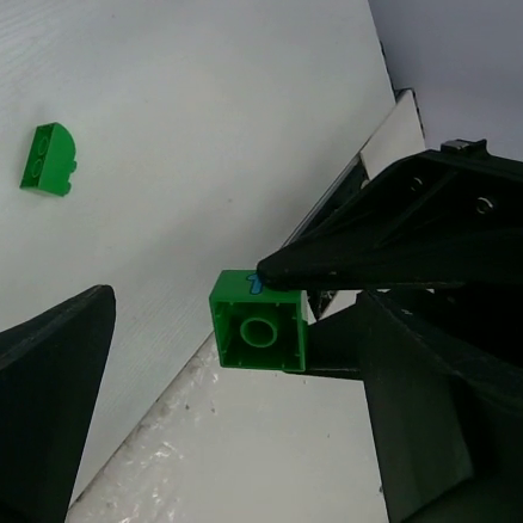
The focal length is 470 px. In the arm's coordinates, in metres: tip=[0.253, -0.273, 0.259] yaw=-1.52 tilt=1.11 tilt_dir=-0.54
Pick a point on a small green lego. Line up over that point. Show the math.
Small green lego: pixel (50, 165)
Spot straight below the gripper: (207, 293)
Error right in the picture ~ 0.036 m, ignoring height (the point only appears left of the landing spot because of the viewpoint)
Error up in the picture ~ 0.061 m
Picture right, in the arm's axes = (cos(yaw), sin(yaw)) = (cos(-1.52), sin(-1.52)) = (0.051, -0.999)
Picture up, in the arm's axes = (-sin(yaw), cos(yaw)) = (0.999, 0.051)
Move = error right * picture right + error up * picture up = 0.036 * (0.051, -0.999) + 0.061 * (0.999, 0.051) = (0.063, -0.033) m
Goal = tip + move = (0.253, -0.273) + (0.063, -0.033) = (0.316, -0.306) m
Length of the move = sqrt(0.063**2 + (-0.033)**2) = 0.071 m
Lined up before the move (within 0.02 m)? 0.071 >= 0.02, so no
